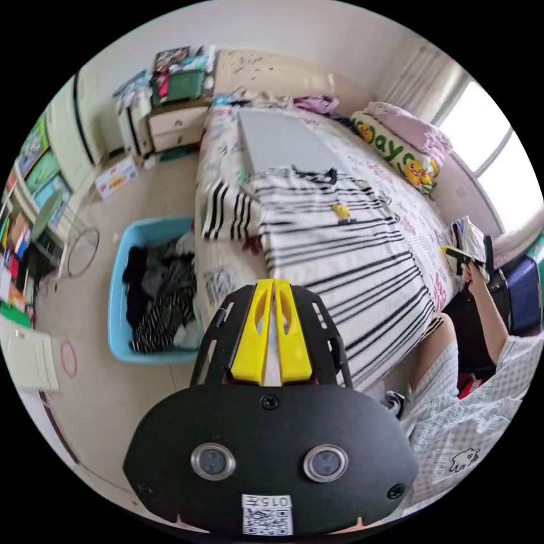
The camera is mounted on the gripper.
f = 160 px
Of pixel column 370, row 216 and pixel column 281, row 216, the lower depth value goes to pixel column 281, row 216.
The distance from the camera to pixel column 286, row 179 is 18.0 in.
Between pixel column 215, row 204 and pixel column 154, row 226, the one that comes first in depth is pixel column 215, row 204.
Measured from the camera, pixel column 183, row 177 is 39.9 in away.
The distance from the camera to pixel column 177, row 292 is 22.0 in.
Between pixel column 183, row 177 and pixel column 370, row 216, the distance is 52.9 in.
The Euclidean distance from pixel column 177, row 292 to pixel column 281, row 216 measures 19.0 in.
